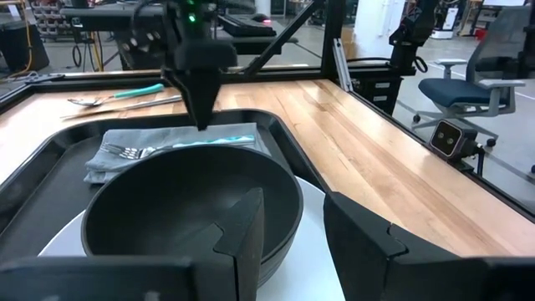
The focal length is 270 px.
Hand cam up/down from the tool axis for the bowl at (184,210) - down
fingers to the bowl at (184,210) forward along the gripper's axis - 0.13 m
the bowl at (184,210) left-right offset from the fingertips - 0.09 m left
